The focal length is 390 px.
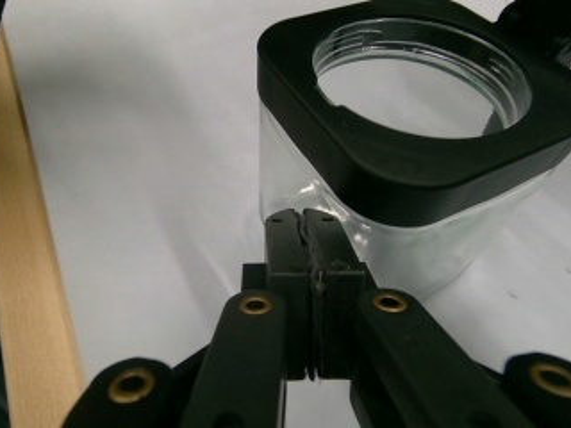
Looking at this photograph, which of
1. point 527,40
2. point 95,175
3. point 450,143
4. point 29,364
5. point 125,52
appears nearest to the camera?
point 450,143

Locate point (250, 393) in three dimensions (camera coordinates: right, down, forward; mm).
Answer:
(-5, 24, 51)

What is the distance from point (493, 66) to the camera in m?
0.114

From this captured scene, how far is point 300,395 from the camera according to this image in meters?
0.136

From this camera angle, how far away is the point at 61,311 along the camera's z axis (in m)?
0.157

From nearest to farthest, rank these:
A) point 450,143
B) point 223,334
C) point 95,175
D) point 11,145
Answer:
1. point 223,334
2. point 450,143
3. point 95,175
4. point 11,145

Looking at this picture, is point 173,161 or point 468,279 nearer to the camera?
point 468,279

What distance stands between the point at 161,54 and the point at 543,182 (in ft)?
0.764

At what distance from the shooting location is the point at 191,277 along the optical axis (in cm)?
16.2

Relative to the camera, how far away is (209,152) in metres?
0.203

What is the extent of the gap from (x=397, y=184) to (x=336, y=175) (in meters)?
0.016

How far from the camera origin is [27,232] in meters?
0.181

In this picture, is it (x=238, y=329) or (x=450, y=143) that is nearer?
(x=238, y=329)

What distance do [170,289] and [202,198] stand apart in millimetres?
48

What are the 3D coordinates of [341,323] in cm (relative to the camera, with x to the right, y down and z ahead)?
(1.1, 2.2, 7.6)

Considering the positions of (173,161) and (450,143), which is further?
(173,161)

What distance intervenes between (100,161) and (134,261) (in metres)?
0.067

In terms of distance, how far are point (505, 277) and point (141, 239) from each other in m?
0.155

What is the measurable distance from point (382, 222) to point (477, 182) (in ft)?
0.070

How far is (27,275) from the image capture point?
16.8 cm

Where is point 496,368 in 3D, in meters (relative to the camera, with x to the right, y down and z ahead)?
(0.075, 0.055, 0.141)

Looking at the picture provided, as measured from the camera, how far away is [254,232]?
0.575 feet

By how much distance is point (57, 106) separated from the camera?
8.88 inches
